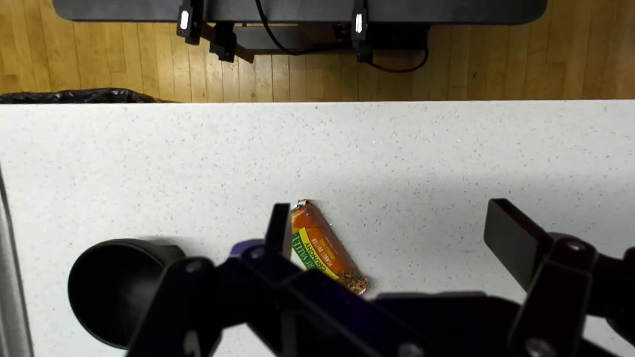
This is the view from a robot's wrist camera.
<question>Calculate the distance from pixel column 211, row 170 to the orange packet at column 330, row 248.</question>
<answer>0.158 m</answer>
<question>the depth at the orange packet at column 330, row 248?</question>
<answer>0.384 m</answer>
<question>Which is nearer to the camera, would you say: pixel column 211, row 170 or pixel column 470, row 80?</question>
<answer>pixel column 211, row 170</answer>
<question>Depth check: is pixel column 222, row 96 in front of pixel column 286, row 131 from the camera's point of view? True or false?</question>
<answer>false</answer>
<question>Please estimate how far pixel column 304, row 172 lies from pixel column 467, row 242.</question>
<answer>0.192 m</answer>
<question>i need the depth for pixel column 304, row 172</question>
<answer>0.397 m</answer>
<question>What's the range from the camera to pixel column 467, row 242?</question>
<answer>0.394 m</answer>
